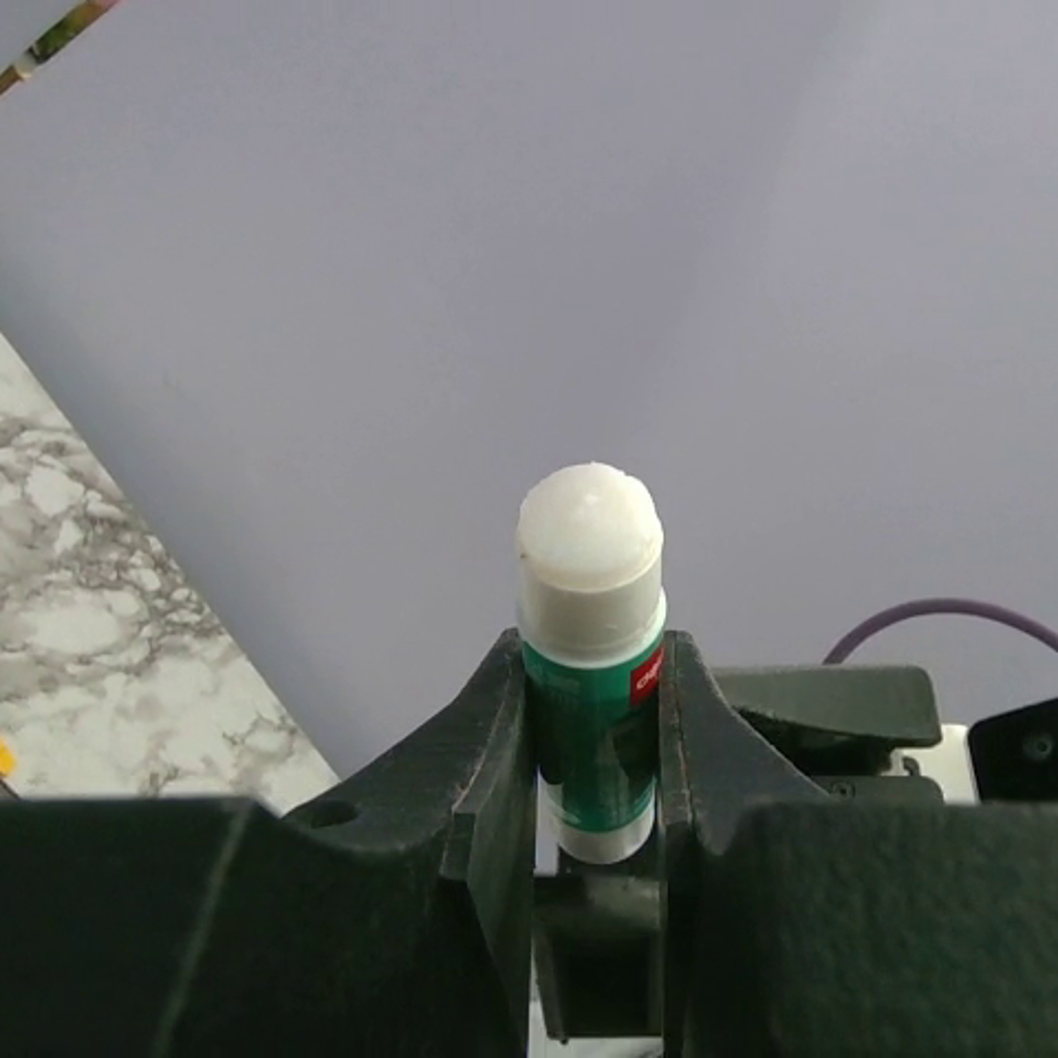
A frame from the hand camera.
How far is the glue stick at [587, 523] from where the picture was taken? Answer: 10.3 centimetres
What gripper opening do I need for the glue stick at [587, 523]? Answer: 1.8 centimetres
